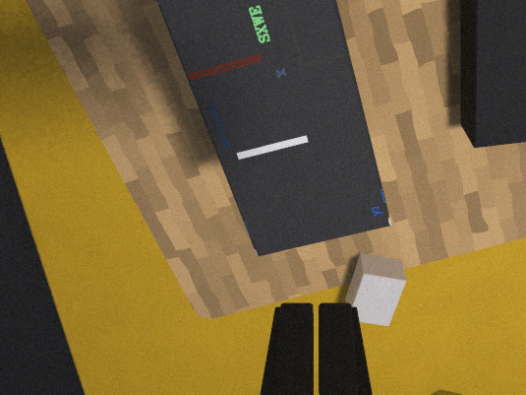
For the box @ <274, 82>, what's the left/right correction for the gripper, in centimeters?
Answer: left: 1.5
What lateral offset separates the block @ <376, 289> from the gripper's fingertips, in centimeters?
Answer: right: 3.7
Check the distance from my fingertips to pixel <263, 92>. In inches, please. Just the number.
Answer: 4.6
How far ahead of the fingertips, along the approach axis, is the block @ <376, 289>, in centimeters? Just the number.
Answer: 18.6
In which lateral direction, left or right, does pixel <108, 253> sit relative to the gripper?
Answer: left
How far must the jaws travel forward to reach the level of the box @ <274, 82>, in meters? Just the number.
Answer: 0.115
